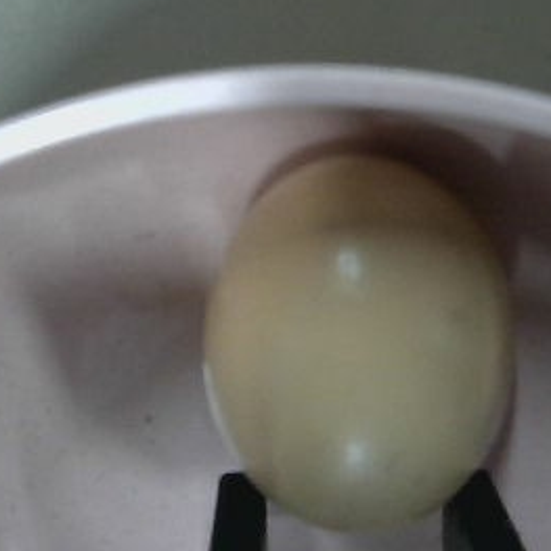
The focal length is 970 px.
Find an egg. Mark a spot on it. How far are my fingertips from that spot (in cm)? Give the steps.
Where the fingertips would meet: at (353, 536), depth ≈ 16.0 cm
Egg: at (359, 353), depth ≈ 12.7 cm
Forward = object depth - fingertip depth = 12.7 - 16.0 = -3.3 cm
Right of the fingertips ≈ -0.2 cm
Down from the fingertips ≈ -3.6 cm
Straight-line distance = √(forward² + right² + down²) = √((-3.3)² + (-0.2)² + (-3.6)²) = 4.9 cm
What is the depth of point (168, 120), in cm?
15.0
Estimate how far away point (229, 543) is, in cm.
13.4
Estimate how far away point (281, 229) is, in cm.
13.7
